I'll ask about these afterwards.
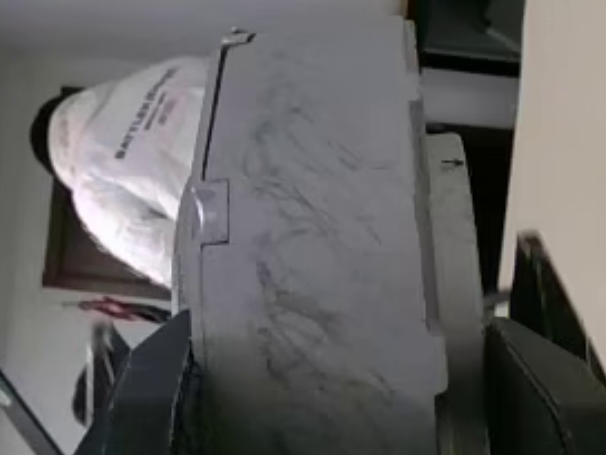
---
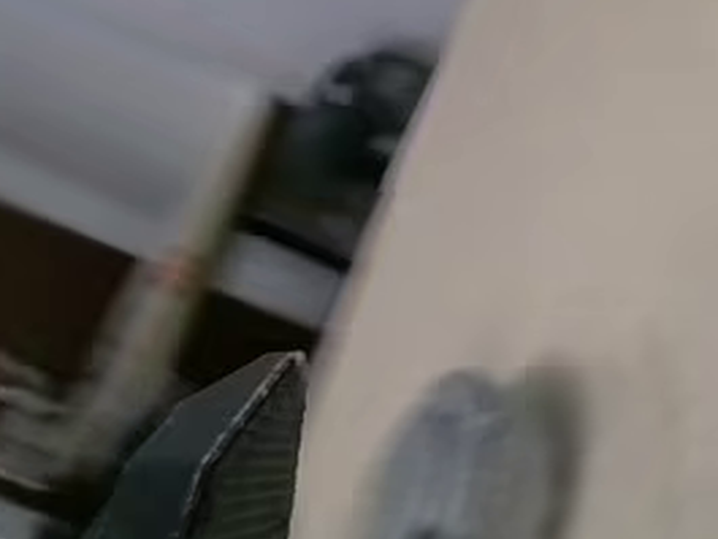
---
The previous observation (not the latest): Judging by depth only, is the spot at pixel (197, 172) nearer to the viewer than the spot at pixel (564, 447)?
No
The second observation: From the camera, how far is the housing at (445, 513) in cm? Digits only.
36.4
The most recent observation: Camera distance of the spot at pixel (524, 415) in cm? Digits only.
37.2
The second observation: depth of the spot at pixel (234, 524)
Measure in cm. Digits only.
8.5
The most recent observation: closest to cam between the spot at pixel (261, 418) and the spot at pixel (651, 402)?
spot at pixel (261, 418)
